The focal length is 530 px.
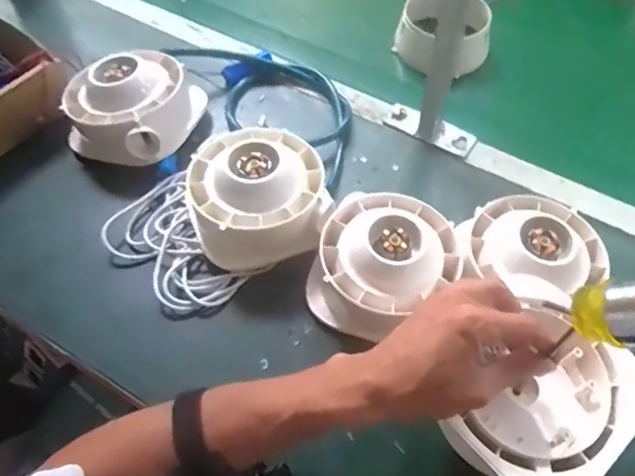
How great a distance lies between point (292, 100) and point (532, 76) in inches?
17.49

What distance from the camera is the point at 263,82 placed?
69.6cm

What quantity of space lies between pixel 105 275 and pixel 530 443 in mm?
422

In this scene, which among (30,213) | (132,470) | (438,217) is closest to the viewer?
(132,470)

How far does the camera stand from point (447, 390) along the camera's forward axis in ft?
1.046

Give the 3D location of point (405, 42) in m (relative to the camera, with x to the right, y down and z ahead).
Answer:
(0.120, -0.265, 0.719)

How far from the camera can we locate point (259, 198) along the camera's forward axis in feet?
1.615

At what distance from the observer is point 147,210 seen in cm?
57.8

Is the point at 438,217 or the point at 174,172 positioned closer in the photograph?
the point at 438,217

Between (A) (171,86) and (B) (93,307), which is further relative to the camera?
(A) (171,86)

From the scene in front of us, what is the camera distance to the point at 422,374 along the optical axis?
12.69 inches

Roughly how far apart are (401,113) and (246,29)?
288 mm

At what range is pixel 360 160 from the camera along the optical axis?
61.3 centimetres

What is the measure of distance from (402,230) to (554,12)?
595 millimetres

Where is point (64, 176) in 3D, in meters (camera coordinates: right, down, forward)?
(-0.283, -0.069, 0.619)

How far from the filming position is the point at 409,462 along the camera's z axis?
42.3 cm

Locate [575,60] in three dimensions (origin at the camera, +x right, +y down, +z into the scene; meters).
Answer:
(0.427, -0.293, 0.861)

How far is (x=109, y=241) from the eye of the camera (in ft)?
1.851

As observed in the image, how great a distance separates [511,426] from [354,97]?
0.449 metres

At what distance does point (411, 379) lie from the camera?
324mm

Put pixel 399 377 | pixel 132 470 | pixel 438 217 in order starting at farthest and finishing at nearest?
1. pixel 438 217
2. pixel 132 470
3. pixel 399 377

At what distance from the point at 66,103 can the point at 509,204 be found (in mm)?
496

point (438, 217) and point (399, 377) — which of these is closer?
point (399, 377)
